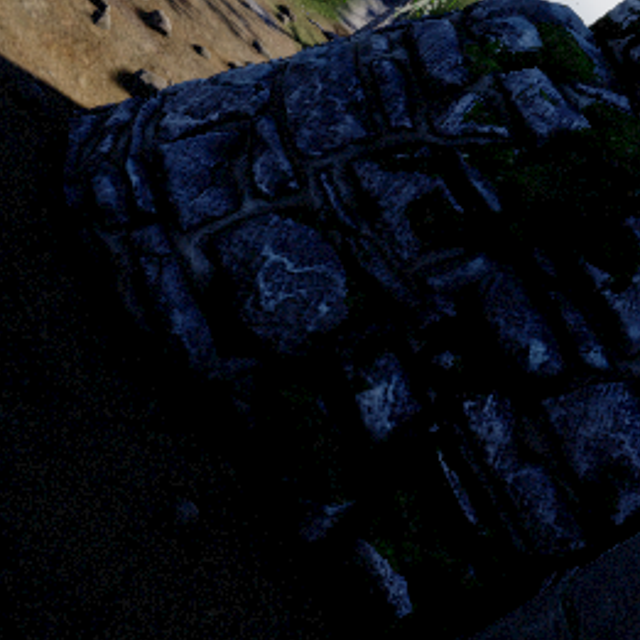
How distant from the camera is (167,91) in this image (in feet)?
17.4

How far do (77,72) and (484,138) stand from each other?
11.0 ft

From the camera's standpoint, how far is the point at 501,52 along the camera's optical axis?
4.20 metres

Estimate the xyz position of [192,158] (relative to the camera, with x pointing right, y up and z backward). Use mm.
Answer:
(-697, 943, -4609)

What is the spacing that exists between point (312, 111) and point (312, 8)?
10.7 metres

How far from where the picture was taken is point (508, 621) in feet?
8.29

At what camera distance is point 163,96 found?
5197 millimetres

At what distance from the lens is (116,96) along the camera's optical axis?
6278 millimetres

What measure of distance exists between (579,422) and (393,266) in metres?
1.30

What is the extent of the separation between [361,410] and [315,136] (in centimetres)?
154

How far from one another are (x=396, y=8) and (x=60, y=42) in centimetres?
667

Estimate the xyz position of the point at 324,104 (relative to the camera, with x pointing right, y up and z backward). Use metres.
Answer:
(0.02, 1.24, -4.44)

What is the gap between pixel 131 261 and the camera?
4.61 m

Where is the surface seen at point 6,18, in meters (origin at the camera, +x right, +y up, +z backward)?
(-2.05, 2.05, -5.52)

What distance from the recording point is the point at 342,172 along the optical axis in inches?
170

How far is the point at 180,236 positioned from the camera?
4552 mm

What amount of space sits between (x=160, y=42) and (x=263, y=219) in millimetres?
3760

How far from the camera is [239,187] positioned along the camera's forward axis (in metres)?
4.48
